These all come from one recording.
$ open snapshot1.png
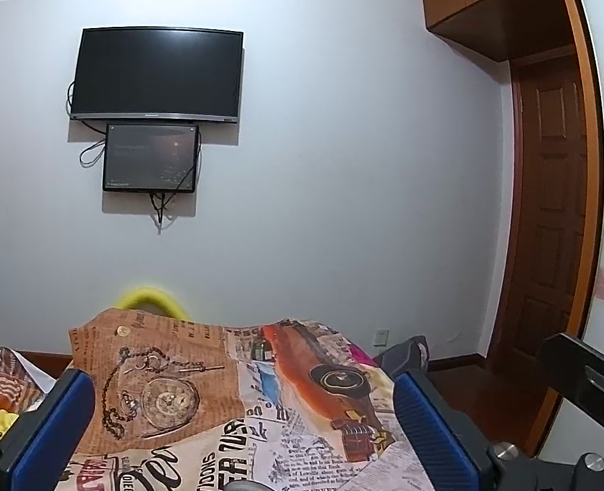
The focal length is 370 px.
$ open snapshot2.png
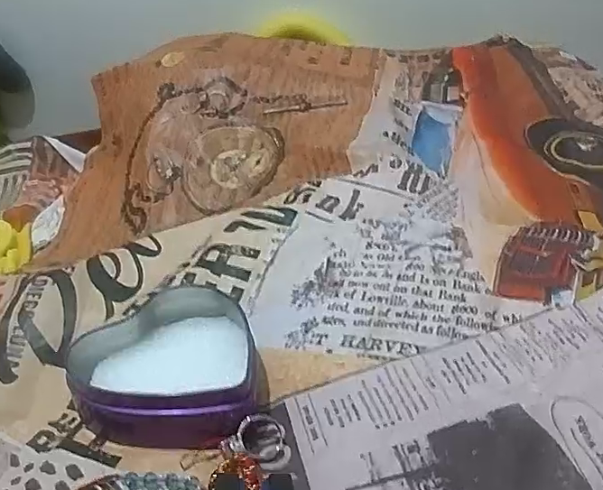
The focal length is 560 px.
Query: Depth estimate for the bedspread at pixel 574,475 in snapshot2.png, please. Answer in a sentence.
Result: The camera is separated from the bedspread at pixel 574,475 in snapshot2.png by 0.21 metres.
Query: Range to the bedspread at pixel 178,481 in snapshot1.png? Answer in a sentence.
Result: Along the camera's viewing axis, the bedspread at pixel 178,481 in snapshot1.png is 0.42 metres out.
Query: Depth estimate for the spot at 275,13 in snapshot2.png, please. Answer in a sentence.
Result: Measured from the camera, the spot at 275,13 in snapshot2.png is 1.45 metres away.
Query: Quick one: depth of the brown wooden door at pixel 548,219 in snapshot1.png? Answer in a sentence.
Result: The estimated depth of the brown wooden door at pixel 548,219 in snapshot1.png from the camera is 1.79 metres.
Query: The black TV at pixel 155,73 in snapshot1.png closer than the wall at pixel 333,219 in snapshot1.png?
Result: Yes
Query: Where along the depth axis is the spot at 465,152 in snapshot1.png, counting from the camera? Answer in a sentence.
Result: The picture puts the spot at 465,152 in snapshot1.png at a depth of 2.01 metres.
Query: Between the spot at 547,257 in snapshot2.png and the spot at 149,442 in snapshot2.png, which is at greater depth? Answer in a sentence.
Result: For the spot at 547,257 in snapshot2.png versus the spot at 149,442 in snapshot2.png, the deeper object is the spot at 547,257 in snapshot2.png.
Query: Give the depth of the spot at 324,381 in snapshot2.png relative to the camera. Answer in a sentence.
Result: Measured from the camera, the spot at 324,381 in snapshot2.png is 0.29 metres away.
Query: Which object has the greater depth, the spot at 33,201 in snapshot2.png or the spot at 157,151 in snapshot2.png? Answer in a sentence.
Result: Given the spot at 33,201 in snapshot2.png and the spot at 157,151 in snapshot2.png, the farther one from the lens is the spot at 33,201 in snapshot2.png.
